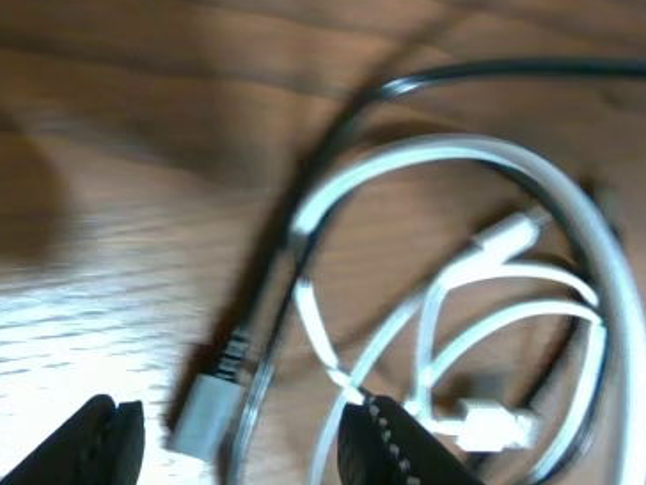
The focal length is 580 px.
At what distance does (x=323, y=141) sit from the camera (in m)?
0.136

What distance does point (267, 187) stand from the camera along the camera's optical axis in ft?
0.434

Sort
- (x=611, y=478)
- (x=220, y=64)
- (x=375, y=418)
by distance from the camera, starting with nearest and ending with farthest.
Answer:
(x=375, y=418) < (x=220, y=64) < (x=611, y=478)

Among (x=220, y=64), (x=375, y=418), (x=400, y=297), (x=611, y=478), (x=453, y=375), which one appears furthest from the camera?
(x=611, y=478)

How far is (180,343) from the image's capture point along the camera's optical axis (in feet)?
0.432

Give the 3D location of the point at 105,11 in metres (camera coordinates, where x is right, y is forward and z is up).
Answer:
(-0.041, 0.102, 0.043)

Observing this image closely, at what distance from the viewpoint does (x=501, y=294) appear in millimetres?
188

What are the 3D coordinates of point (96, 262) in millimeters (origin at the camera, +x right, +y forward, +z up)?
(-47, 115, -4)

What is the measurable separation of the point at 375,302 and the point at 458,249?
1.20 inches

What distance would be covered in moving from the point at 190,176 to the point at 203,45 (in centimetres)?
2.7

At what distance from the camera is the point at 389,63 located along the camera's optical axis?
14.0 cm

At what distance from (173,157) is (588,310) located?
0.160 metres

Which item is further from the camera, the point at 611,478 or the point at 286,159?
the point at 611,478

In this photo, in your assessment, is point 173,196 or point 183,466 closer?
point 173,196

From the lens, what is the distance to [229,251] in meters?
0.132

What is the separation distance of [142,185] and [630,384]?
0.701 feet

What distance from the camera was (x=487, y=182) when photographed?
17.0 cm

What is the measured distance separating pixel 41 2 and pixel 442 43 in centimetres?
9.5

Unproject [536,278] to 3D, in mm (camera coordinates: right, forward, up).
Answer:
(67, 195, -11)

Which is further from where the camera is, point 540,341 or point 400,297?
point 540,341

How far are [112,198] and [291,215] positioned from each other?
43 mm

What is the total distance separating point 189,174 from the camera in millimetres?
121

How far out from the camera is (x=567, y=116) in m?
0.179
